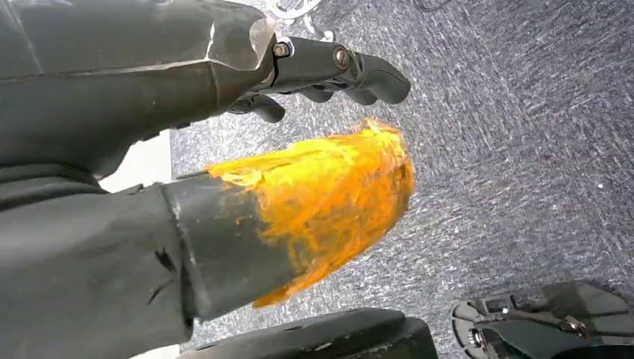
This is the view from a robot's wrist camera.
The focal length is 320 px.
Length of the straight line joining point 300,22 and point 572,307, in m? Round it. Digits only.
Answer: 0.89
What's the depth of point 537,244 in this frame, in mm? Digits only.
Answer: 480
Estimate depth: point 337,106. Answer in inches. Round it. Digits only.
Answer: 31
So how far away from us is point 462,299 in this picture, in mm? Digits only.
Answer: 547
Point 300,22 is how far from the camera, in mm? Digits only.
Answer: 909
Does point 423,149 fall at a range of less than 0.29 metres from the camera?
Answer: no
